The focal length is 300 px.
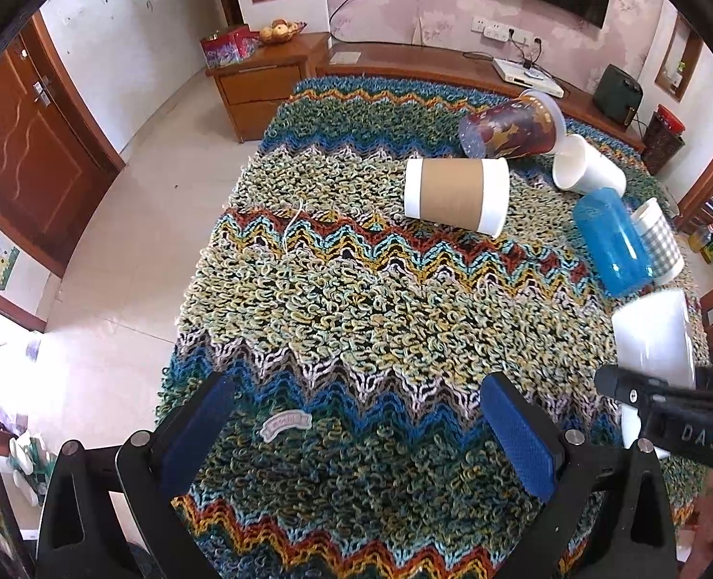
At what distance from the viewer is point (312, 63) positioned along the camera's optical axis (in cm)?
97.0

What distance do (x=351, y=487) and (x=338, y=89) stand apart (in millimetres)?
500

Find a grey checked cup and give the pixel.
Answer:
(658, 237)

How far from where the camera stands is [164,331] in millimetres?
946

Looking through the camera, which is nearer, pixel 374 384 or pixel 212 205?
pixel 374 384

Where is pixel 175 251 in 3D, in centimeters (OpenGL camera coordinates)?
(-77.5, 16.2, -108.5)

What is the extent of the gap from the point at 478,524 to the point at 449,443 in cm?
7.5

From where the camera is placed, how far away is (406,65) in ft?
3.307

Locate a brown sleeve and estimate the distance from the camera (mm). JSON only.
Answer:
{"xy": [457, 194], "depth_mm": 212}

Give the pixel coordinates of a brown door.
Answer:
(21,161)

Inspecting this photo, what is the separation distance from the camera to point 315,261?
0.825 ft

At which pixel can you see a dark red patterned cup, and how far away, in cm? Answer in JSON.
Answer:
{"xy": [512, 129], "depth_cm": 24.9}

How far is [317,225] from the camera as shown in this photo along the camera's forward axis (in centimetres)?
26.2

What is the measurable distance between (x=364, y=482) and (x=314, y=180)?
28.1 cm

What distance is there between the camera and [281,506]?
0.169 m

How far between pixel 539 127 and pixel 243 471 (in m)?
0.432

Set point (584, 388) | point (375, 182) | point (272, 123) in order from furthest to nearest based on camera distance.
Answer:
point (272, 123) > point (375, 182) > point (584, 388)

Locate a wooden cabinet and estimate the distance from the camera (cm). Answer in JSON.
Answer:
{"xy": [262, 89], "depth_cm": 104.2}

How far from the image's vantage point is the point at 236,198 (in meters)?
0.293

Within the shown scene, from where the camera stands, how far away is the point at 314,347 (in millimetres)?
222

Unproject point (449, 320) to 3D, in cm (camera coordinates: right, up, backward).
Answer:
(7.3, -2.4, -22.2)

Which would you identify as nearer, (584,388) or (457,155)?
(584,388)

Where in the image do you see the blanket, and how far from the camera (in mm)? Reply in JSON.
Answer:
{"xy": [353, 305], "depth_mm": 234}
